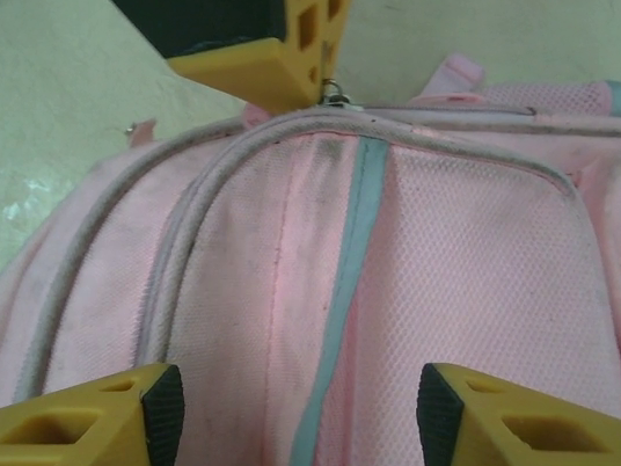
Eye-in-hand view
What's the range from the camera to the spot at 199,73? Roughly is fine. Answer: 0.11 m
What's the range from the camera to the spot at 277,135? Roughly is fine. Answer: 0.12 m
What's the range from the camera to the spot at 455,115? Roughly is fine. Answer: 0.19 m
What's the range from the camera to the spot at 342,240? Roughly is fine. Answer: 0.12 m
